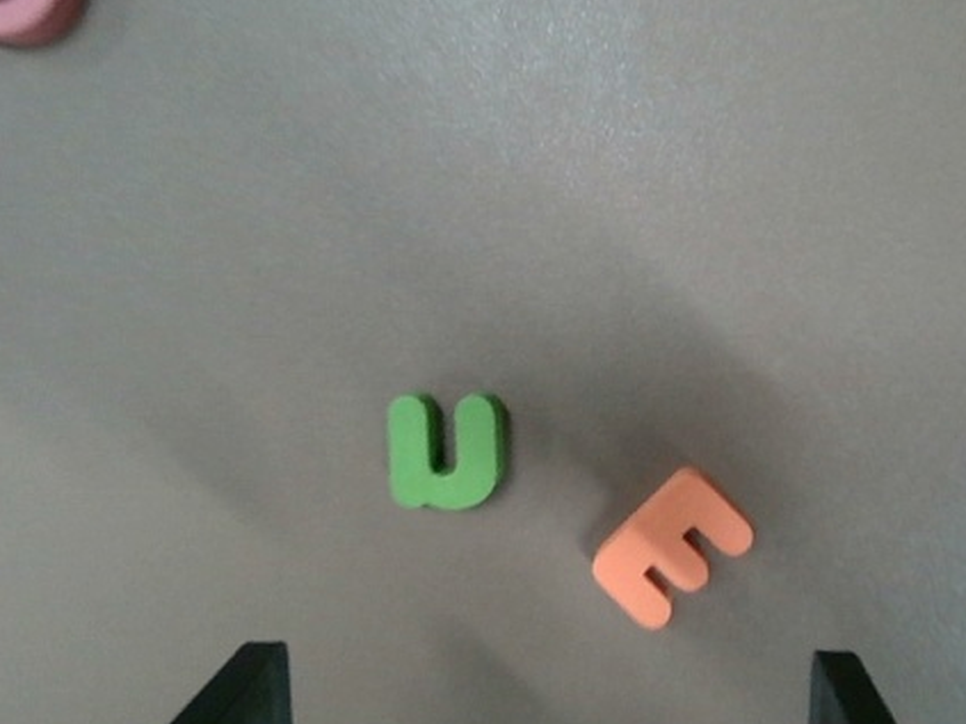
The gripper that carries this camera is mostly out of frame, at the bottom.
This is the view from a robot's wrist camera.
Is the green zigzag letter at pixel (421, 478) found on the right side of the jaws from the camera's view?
nope

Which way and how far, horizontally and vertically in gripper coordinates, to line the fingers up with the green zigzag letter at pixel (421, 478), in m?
0.029 m left / 0.034 m up.

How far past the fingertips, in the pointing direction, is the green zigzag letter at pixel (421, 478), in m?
Roughly 0.027 m.

